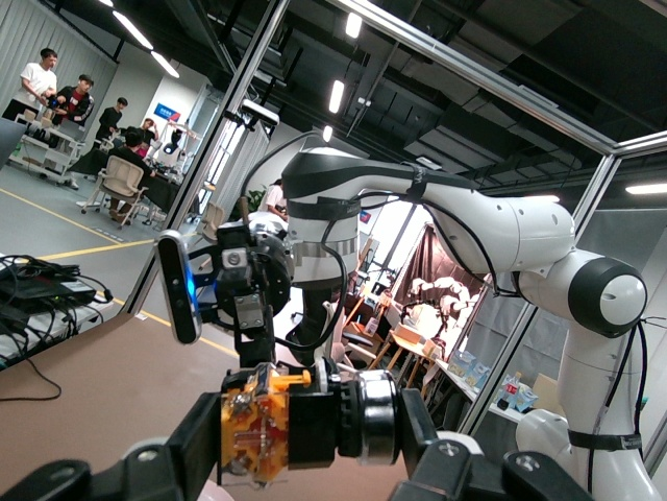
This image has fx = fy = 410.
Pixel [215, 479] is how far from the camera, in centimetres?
74.6 centimeters from the camera.

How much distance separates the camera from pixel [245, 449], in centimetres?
I'd say 13.8 centimeters.

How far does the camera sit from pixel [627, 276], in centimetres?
54.6 centimeters, roughly.

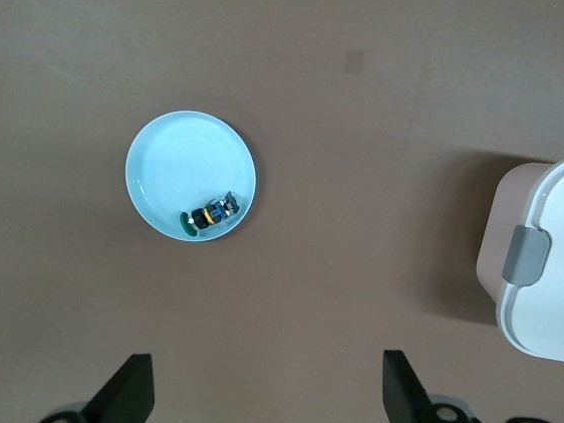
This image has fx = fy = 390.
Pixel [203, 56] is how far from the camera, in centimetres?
52.9 centimeters from the camera.

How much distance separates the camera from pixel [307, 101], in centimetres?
I'd say 53.2 centimeters.

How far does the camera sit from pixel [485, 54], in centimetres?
50.1 centimeters, roughly.

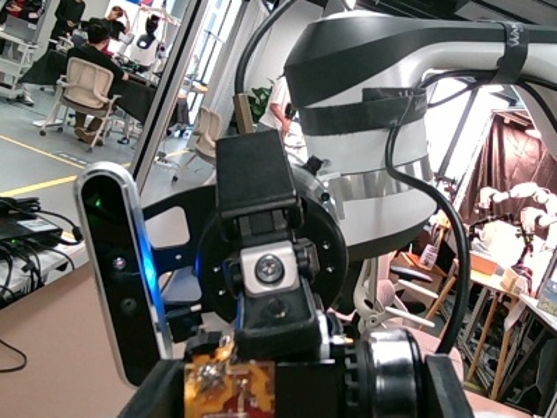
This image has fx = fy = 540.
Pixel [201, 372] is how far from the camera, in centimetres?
14.3 centimeters from the camera.

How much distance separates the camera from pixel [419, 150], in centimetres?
I'd say 40.7 centimeters.

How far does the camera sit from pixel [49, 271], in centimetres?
117.8 centimeters, roughly.

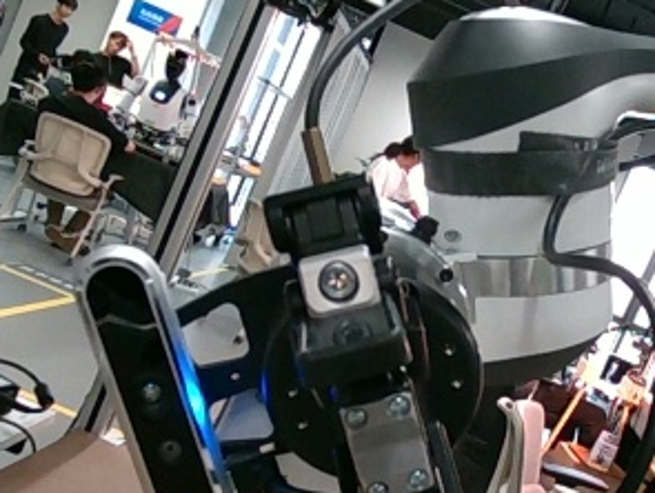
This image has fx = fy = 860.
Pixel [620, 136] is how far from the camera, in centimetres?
41.8 centimeters from the camera.

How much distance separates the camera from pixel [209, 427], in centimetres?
I'd say 26.9 centimeters.

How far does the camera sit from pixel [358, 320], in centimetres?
25.2 centimeters, roughly.

